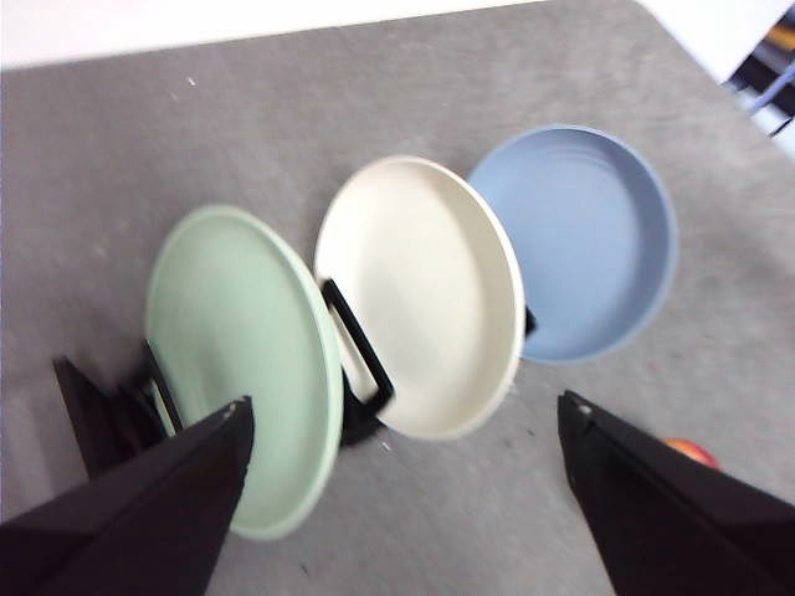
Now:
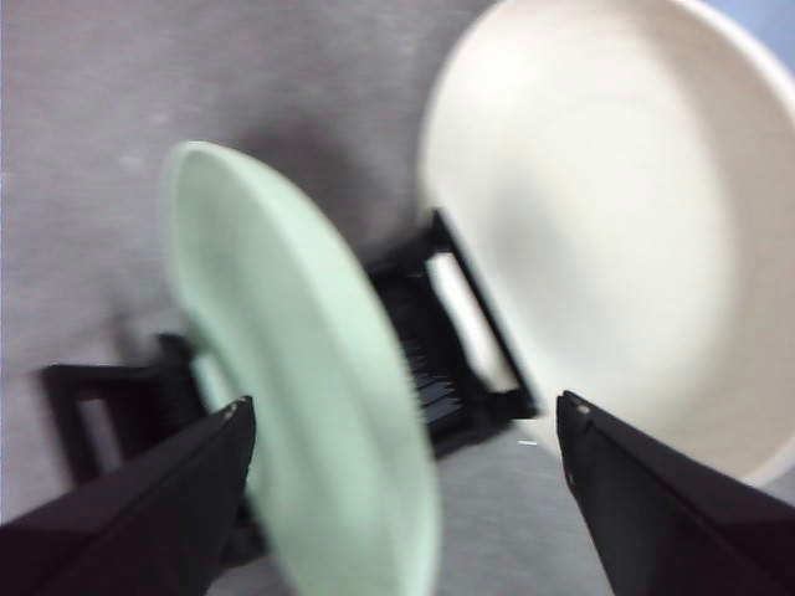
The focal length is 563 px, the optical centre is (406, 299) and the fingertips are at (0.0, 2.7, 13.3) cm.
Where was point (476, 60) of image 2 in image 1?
[350, 199]
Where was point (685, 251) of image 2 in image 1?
[460, 295]
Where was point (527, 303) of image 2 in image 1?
[381, 341]
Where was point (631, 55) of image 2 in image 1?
[426, 197]
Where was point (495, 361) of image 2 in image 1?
[362, 380]
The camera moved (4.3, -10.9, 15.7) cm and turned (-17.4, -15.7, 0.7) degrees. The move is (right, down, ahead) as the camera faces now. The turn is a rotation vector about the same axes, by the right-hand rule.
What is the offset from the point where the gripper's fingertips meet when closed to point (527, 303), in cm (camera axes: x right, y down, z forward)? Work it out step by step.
In image 1: (381, 341)
Lens distortion: small
Corrected for the turn = (381, 341) rotated by (17.4, 15.7, -0.7) degrees = (540, 165)
Parallax in y = 165 − 303 = -138 px
Pixels from centre = 165 − 299 = -134 px
Depth = (focal length × move down − pixels from centre × move ahead) / parallax = (563 × (-10.9) − (-134) × 15.7) / (-138) = (-6136.7 − (-2103.8)) / (-138) = -4032.9 / (-138) = 29.2 cm
Right of the camera = (x − centre x) × depth / focal length = (527 − 406) × 29.2 / 563 = 6.3 cm
Down from the camera = (y − centre y) × depth / focal length = (303 − 299) × 29.2 / 563 = 0.2 cm
From the fingertips = (right, down, depth) − fingertips = (6.3, 0.2, 29.2) − (0.0, 2.7, 13.3) = (6.3, -2.5, 15.9) cm
Between the fingers? no
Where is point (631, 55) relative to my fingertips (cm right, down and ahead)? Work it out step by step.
In image 1: (426, 197)
Lens distortion: small
Corrected for the turn = (426, 197) rotated by (17.4, 15.7, -0.7) degrees = (596, -10)
Parallax in y = -10 − 55 = -65 px
Pixels from centre = -10 − 299 = -309 px
Depth = (focal length × move down − pixels from centre × move ahead) / parallax = (563 × (-10.9) − (-309) × 15.7) / (-65) = (-6136.7 − (-4851.3)) / (-65) = -1285.4 / (-65) = 19.8 cm
Right of the camera = (x − centre x) × depth / focal length = (631 − 406) × 19.8 / 563 = 7.9 cm
Down from the camera = (y − centre y) × depth / focal length = (55 − 299) × 19.8 / 563 = -8.6 cm
From the fingertips = (right, down, depth) − fingertips = (7.9, -8.6, 19.8) − (0.0, 2.7, 13.3) = (7.9, -11.3, 6.5) cm
Between the fingers? no
